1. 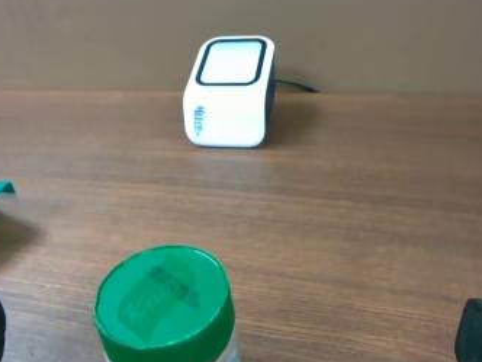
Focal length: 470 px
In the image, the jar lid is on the left.
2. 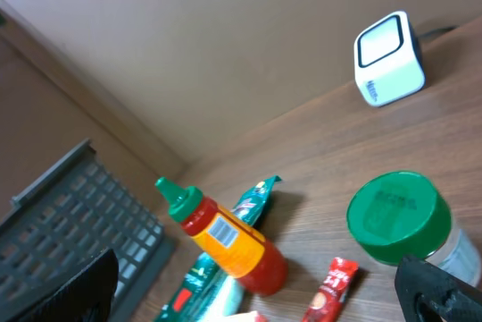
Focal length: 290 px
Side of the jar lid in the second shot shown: right.
